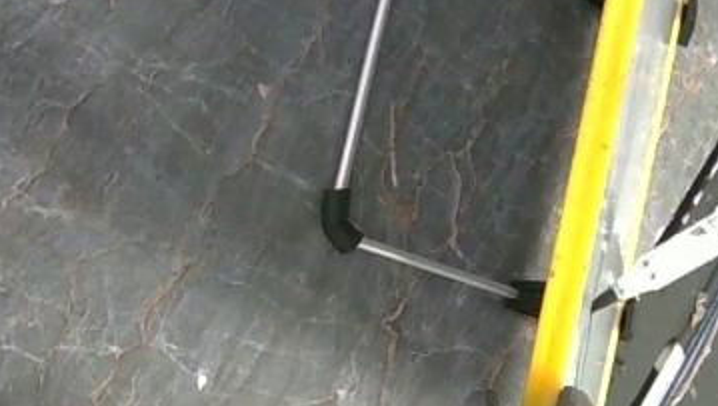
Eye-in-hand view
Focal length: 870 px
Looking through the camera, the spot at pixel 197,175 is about 0.318 m away.
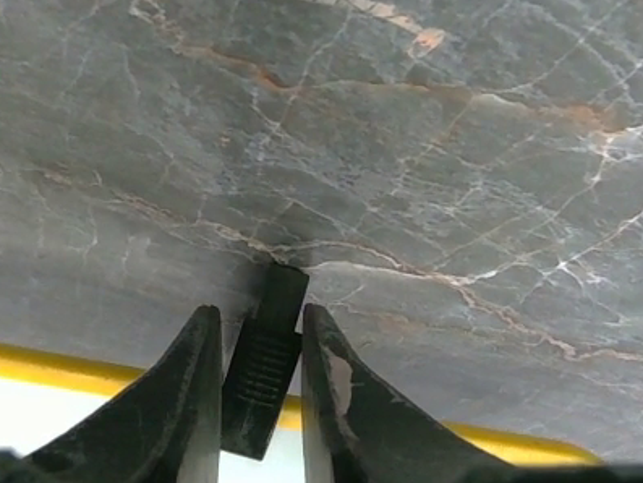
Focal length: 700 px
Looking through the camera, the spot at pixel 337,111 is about 0.109 m away.
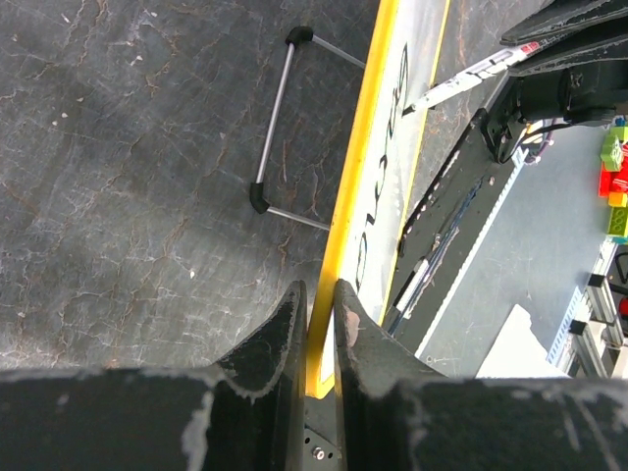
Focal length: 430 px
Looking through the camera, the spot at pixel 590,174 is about 0.786 m away.
